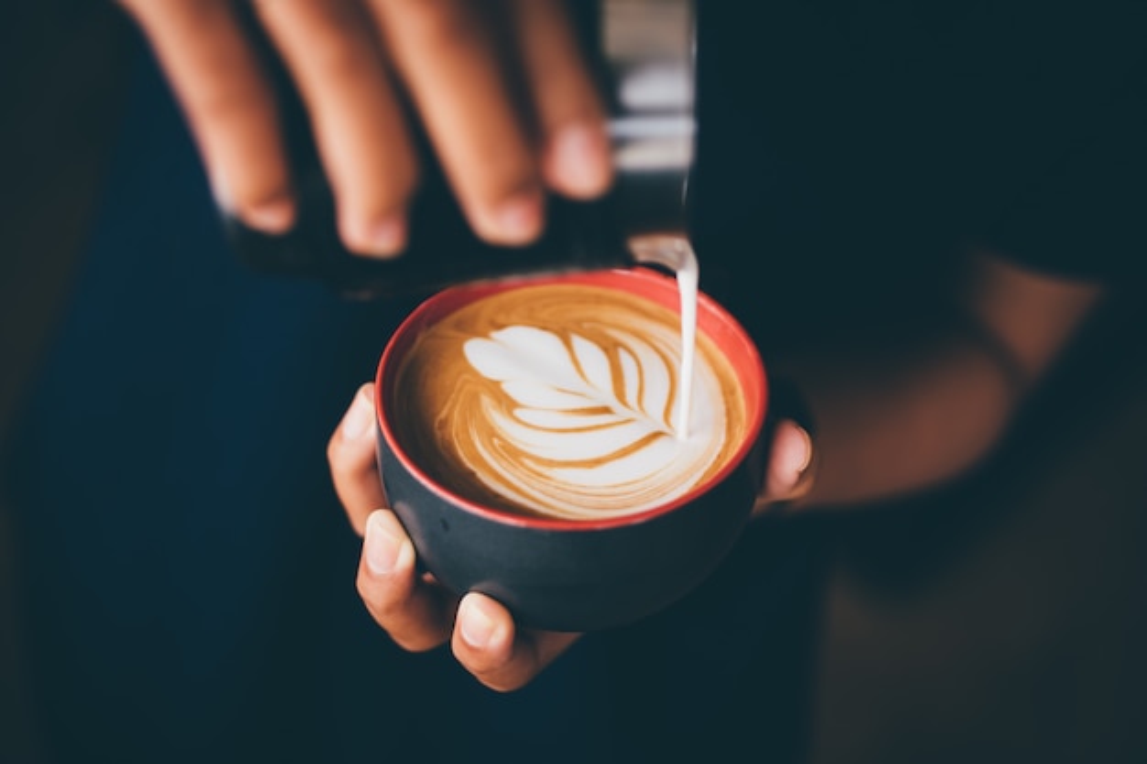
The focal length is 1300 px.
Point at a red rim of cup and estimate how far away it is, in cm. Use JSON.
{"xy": [605, 279], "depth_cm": 39.0}
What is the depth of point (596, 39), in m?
0.250
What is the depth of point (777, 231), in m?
0.480
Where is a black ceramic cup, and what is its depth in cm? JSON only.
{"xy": [567, 546], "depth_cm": 29.3}
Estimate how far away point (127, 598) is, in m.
0.472
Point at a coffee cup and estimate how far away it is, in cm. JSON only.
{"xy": [570, 442], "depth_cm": 34.8}
